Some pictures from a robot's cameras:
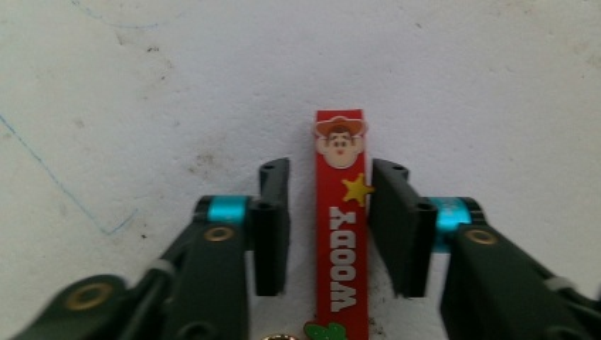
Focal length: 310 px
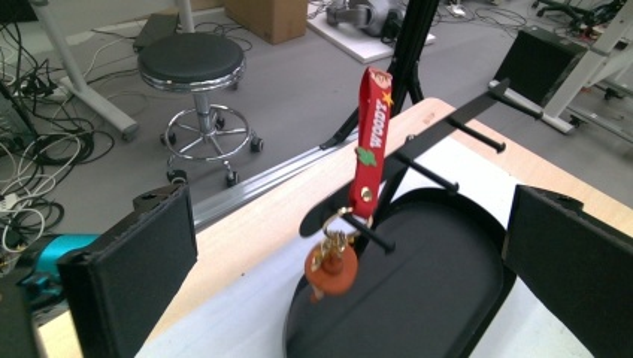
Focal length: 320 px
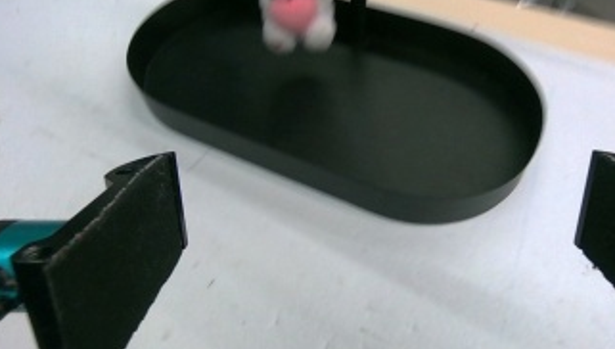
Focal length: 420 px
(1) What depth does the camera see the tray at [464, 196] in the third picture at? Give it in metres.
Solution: It's about 0.215 m away.
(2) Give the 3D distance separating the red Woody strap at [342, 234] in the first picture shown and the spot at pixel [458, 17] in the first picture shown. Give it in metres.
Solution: Just about 0.110 m.
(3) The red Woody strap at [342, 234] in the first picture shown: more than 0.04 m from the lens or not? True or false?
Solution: true
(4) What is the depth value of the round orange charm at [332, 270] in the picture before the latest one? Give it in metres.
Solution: 0.222 m, roughly.
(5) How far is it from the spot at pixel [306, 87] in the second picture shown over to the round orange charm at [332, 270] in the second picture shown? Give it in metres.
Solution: It comes to 1.635 m.
